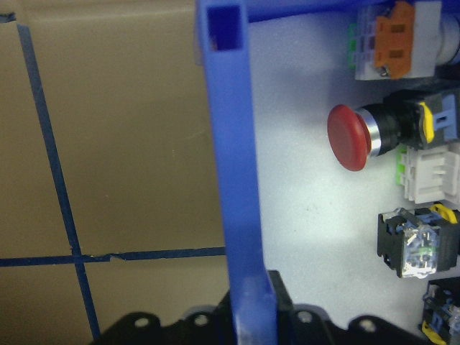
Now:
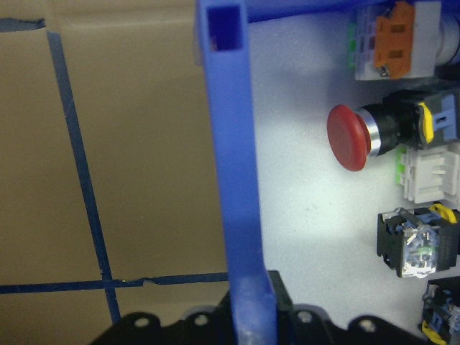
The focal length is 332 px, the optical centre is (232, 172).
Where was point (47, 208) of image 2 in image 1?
[20, 187]
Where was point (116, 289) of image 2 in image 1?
[85, 264]
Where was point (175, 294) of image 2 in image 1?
[140, 269]
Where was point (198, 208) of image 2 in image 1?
[158, 189]
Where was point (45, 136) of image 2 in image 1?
[17, 120]
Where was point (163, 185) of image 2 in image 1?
[126, 167]
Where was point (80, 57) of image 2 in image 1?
[47, 48]
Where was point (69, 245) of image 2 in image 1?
[41, 222]
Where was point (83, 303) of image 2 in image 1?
[55, 277]
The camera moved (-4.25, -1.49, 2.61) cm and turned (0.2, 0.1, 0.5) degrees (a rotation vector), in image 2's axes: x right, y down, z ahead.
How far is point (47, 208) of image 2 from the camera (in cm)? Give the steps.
Same point in image 1: (20, 187)
Lens distortion: small
With the camera's turn undone = (20, 187) rotated by (-0.2, -0.1, -0.5) degrees = (19, 190)
Parallax in x = 19 − 47 = -28 px
Pixels from centre = 19 − 232 = -213 px
Depth = (focal length × move right − pixels from centre × move ahead) / parallax = (332 × (-4.25) − (-213) × 2.61) / (-28) = (-1411 − (-555.93)) / (-28) = -855.07 / (-28) = 30.5 cm
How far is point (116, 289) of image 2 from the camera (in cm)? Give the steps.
Same point in image 1: (85, 264)
Lens distortion: small
With the camera's turn undone = (85, 264) rotated by (-0.2, -0.1, -0.5) degrees = (85, 267)
Parallax in x = 85 − 116 = -31 px
Pixels from centre = 85 − 232 = -147 px
Depth = (focal length × move right − pixels from centre × move ahead) / parallax = (332 × (-4.25) − (-147) × 2.61) / (-31) = (-1411 − (-383.67)) / (-31) = -1027.33 / (-31) = 33.1 cm
